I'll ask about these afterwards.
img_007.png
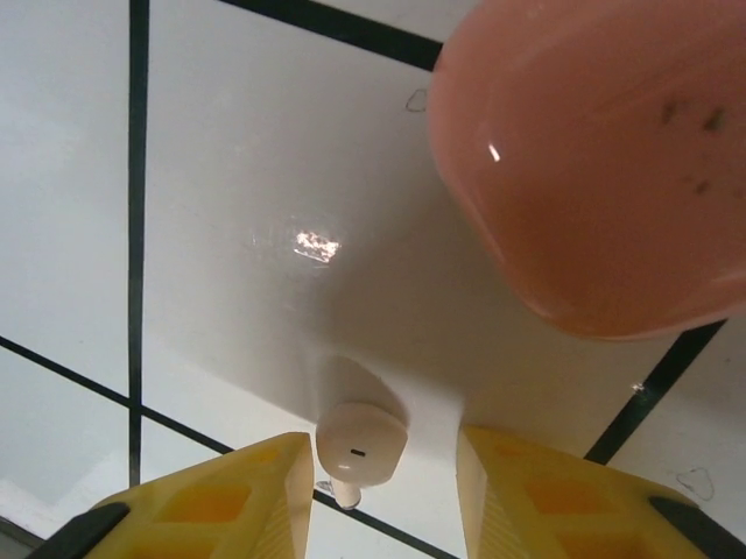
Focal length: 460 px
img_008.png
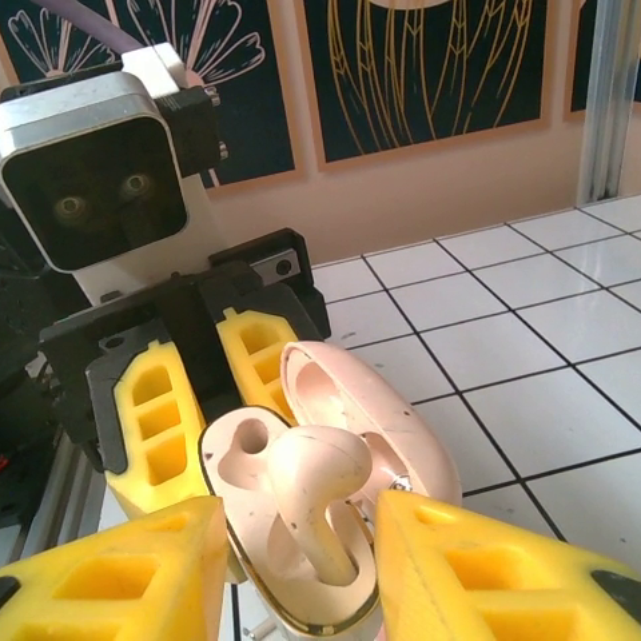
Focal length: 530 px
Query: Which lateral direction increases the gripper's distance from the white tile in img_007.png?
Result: Right.
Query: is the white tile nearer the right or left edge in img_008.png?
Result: Right.
